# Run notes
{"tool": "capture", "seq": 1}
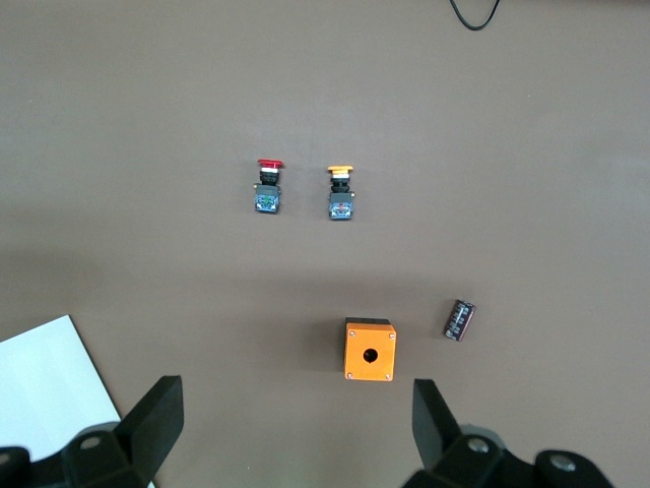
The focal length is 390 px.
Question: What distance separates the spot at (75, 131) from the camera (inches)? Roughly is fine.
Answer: Looking through the camera, the spot at (75, 131) is about 24 in away.

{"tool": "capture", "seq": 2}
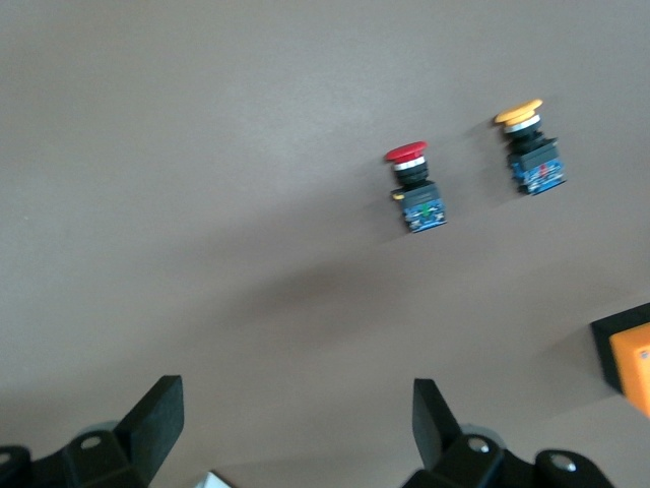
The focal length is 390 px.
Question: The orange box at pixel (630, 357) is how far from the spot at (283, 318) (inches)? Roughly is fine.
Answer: The distance separating the spot at (283, 318) and the orange box at pixel (630, 357) is roughly 13 in.

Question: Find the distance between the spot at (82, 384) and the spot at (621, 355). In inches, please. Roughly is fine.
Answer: The direct distance between the spot at (82, 384) and the spot at (621, 355) works out to 22 in.

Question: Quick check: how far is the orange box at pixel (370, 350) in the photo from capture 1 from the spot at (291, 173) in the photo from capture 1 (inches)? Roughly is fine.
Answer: The estimated distance from the spot at (291, 173) in the photo from capture 1 to the orange box at pixel (370, 350) in the photo from capture 1 is 12 in.

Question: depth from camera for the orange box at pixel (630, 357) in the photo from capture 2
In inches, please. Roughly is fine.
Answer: As far as I can tell, the orange box at pixel (630, 357) in the photo from capture 2 is 14 in from the camera.

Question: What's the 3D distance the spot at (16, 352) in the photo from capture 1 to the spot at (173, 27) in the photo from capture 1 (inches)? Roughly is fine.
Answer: The direct distance between the spot at (16, 352) in the photo from capture 1 and the spot at (173, 27) in the photo from capture 1 works out to 20 in.

